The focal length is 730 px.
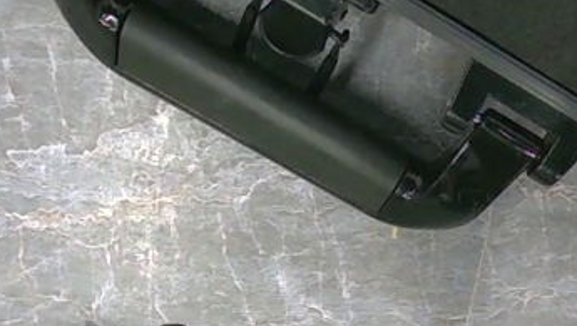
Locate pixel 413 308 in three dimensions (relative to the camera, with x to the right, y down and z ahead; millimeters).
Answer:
(43, 50, 242)

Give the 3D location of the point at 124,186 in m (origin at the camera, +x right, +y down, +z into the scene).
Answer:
(-0.053, 0.009, 0.251)

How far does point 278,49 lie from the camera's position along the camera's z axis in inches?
7.64

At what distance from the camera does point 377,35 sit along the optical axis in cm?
22.6

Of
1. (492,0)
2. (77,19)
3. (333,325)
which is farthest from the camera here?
(333,325)

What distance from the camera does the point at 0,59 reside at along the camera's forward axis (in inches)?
9.81

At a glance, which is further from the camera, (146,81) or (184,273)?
(184,273)

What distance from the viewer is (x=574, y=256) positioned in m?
0.228

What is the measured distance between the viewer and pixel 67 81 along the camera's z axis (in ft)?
0.810

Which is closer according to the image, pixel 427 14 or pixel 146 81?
pixel 427 14

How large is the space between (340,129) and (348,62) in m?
0.028

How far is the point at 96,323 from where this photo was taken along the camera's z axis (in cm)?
26.4

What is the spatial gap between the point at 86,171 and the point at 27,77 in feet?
0.110

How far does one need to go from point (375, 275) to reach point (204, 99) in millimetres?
80

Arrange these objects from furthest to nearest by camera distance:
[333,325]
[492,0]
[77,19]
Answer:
[333,325], [77,19], [492,0]

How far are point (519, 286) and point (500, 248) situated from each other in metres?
0.015

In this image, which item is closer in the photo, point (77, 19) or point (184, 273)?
point (77, 19)

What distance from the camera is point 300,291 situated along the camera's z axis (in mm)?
248

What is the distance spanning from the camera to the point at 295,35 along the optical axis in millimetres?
192

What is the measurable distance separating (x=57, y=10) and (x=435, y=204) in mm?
131

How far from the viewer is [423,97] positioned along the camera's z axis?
0.226m

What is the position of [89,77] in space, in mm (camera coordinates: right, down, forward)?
(-61, -26, 245)

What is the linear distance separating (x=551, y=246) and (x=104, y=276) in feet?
0.502
